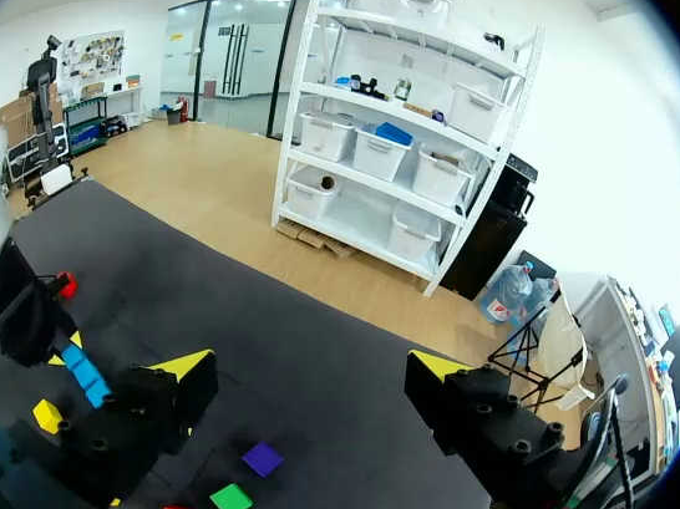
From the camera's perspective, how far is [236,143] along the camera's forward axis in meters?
2.769

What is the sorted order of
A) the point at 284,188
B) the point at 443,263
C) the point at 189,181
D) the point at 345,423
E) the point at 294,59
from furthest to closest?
the point at 294,59
the point at 189,181
the point at 284,188
the point at 443,263
the point at 345,423

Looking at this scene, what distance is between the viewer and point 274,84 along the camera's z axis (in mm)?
2674

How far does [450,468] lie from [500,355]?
1315 mm

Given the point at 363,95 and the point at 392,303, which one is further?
the point at 392,303

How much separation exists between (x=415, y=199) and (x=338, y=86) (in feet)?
2.568

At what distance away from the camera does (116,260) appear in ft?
1.154

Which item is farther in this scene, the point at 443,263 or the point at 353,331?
the point at 443,263

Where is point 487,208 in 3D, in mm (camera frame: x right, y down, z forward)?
(843, -265, 1318)

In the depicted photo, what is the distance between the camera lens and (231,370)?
0.949 feet

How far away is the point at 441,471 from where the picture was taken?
0.237 metres

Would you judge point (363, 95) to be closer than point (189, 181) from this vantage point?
Yes

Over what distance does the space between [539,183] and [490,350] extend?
1.123 m

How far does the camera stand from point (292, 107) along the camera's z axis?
1.266m

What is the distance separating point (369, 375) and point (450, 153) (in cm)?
154.2

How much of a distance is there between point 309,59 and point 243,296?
2.975 m

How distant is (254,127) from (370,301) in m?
2.895

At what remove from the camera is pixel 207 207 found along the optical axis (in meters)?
1.725

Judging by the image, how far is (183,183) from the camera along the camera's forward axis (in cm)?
189.0

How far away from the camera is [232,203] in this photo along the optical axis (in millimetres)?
1838

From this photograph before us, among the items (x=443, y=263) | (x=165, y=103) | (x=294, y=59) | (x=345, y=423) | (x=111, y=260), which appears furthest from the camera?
(x=165, y=103)

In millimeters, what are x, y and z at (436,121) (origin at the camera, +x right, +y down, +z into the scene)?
(461, -625, 1067)

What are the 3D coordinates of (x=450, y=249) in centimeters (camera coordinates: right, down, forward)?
(64.0, -3.2, 143.7)
